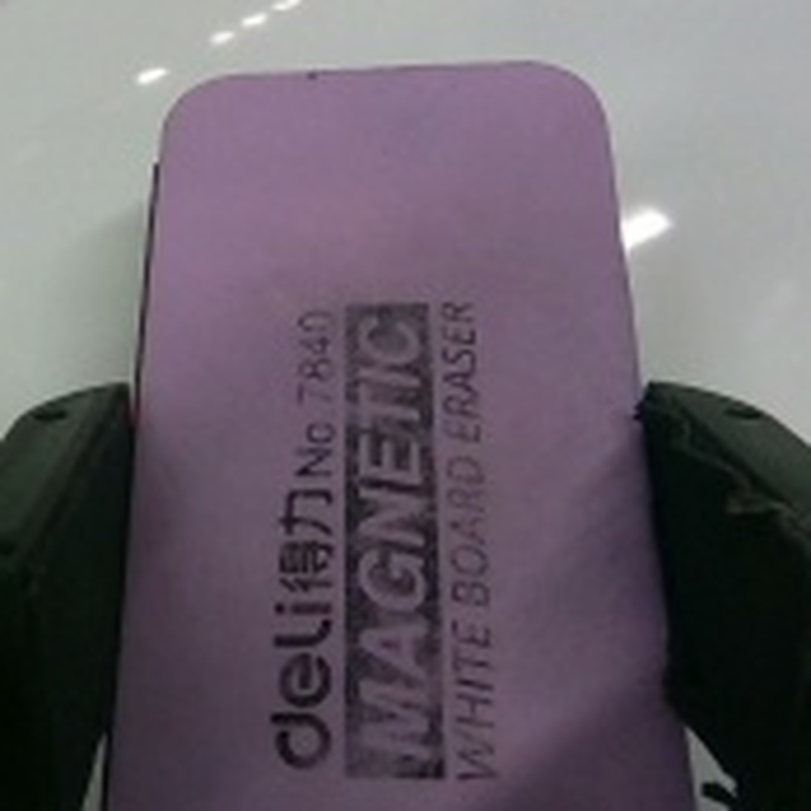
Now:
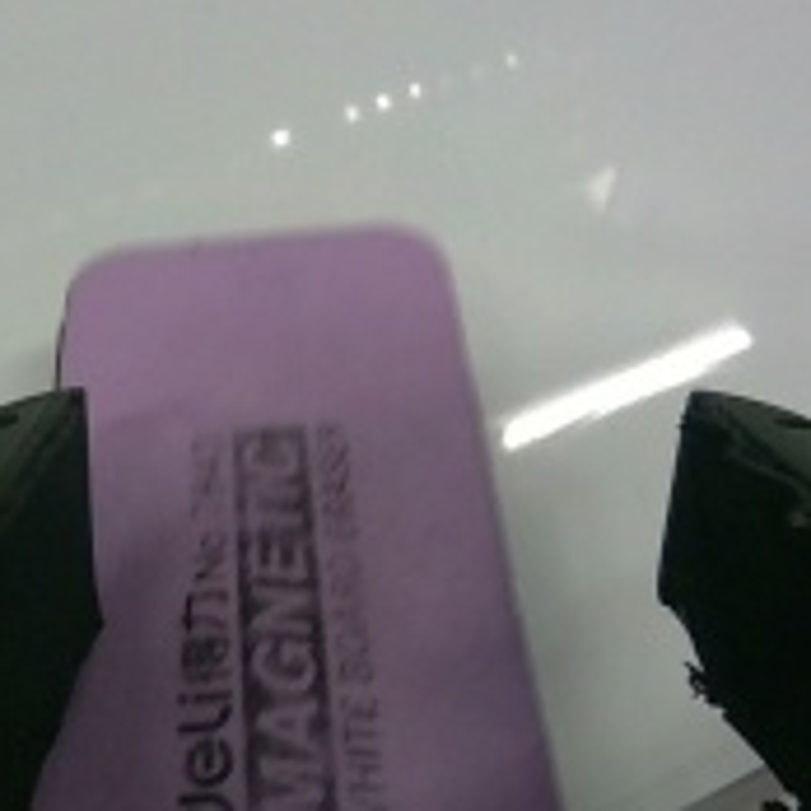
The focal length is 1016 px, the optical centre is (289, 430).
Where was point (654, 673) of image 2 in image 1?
out of view
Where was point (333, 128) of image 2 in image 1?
out of view
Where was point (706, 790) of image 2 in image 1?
out of view
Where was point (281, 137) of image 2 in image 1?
out of view
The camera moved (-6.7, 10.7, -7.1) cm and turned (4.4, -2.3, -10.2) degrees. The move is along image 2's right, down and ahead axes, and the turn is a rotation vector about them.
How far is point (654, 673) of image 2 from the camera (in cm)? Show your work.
Same point in image 1: out of view, so can't triangulate
Depth by eye ≈ 13.6 cm
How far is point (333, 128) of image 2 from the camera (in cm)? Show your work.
Same point in image 1: out of view, so can't triangulate
Depth by eye ≈ 18.4 cm
